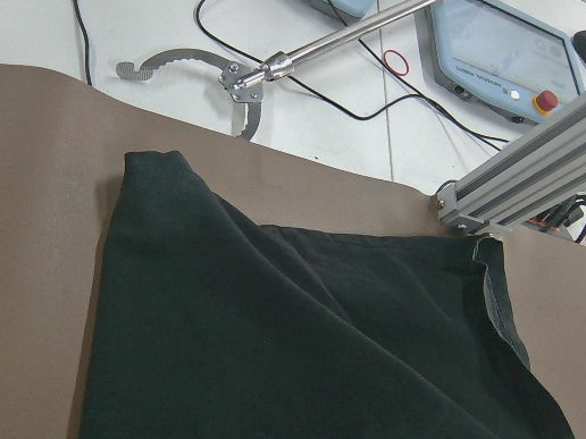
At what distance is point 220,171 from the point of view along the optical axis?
39.1cm

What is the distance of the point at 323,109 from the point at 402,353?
326mm

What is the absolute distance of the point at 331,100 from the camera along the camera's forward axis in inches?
24.92

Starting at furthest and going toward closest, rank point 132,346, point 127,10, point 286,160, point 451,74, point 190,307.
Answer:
point 451,74
point 127,10
point 286,160
point 190,307
point 132,346

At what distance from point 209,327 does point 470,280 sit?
0.235 meters

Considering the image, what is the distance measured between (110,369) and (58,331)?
0.117ft

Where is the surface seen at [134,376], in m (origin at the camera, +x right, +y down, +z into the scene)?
(-0.091, 0.090, 0.298)

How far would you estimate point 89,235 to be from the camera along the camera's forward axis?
323mm

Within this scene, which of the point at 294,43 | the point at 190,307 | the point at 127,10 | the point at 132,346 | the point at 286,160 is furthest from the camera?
the point at 294,43

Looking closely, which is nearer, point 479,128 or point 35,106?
point 35,106

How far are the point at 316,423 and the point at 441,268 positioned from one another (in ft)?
0.589

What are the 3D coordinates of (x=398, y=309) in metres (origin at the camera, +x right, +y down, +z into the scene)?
(0.081, 0.069, 0.408)

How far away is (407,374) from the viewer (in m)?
0.352

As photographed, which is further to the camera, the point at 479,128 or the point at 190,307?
the point at 479,128

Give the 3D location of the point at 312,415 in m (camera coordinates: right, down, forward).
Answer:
(0.013, 0.127, 0.338)

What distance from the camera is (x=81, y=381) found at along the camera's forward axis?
0.930 ft

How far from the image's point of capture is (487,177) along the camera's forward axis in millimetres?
428

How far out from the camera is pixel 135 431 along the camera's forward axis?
284mm

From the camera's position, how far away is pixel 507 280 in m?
0.476

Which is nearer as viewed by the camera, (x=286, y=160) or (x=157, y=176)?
(x=157, y=176)

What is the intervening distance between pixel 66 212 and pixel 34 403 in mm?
113

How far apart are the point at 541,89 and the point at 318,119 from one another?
1.319 feet

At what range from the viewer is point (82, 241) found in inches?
12.56
